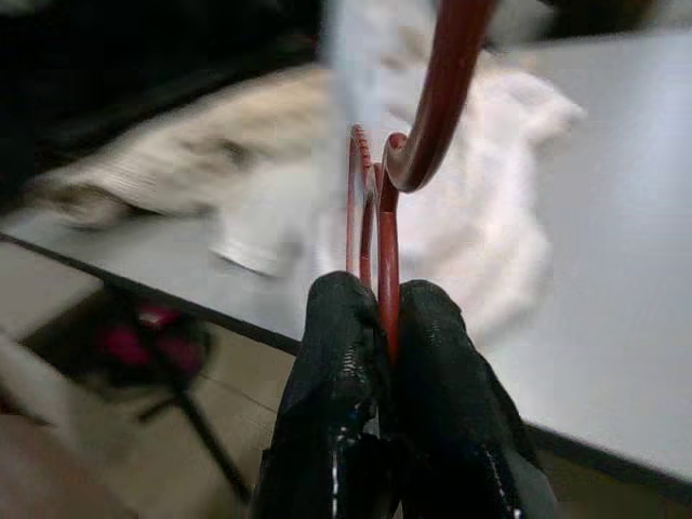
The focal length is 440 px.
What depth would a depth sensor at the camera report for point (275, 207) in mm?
Approx. 341 mm.
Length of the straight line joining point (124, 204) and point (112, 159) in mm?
Approx. 65 mm.
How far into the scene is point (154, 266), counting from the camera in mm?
Approx. 338 mm.
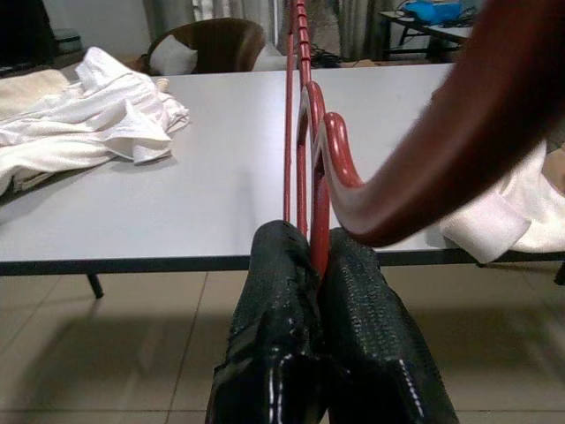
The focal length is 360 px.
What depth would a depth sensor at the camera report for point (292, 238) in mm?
Approx. 79 mm.
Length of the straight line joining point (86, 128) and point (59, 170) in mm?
Approx. 80 mm.
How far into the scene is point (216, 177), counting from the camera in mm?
Approx. 395 mm.
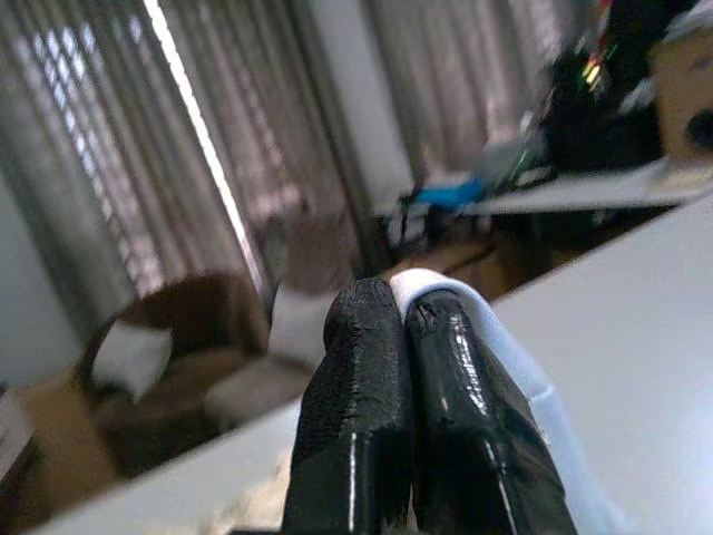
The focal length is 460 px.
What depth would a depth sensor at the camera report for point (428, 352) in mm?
Approx. 71 mm.
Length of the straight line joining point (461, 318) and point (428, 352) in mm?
Approx. 11 mm.
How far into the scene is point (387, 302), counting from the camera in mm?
Approx. 88 mm.
